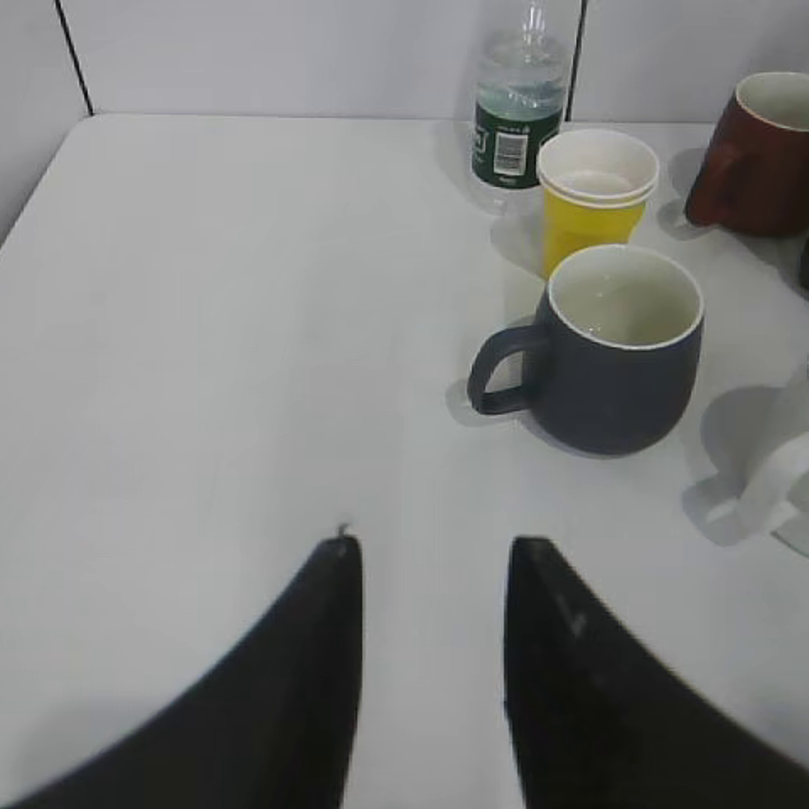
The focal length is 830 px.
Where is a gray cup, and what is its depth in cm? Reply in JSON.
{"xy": [617, 346], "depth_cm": 38.4}
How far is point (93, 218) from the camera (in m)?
0.583
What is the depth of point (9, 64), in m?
0.588
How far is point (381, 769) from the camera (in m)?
0.333
